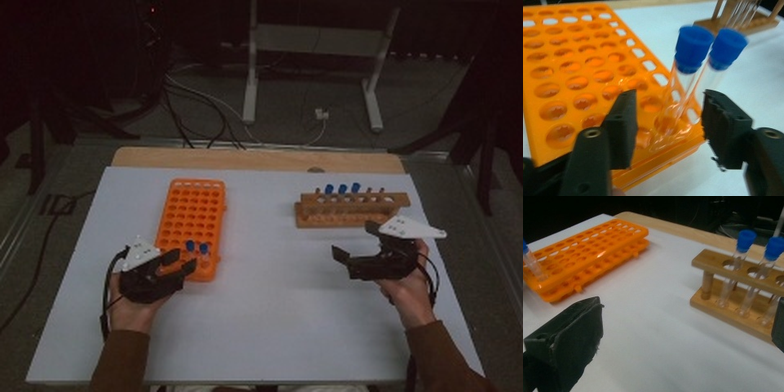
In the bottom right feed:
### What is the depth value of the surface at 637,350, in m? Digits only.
0.235

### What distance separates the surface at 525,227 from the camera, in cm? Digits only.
98.6

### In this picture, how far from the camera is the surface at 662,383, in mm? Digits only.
200

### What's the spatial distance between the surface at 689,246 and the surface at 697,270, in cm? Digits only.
9.7

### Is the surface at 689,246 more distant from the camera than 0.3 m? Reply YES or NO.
YES

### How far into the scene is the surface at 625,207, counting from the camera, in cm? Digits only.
151.2

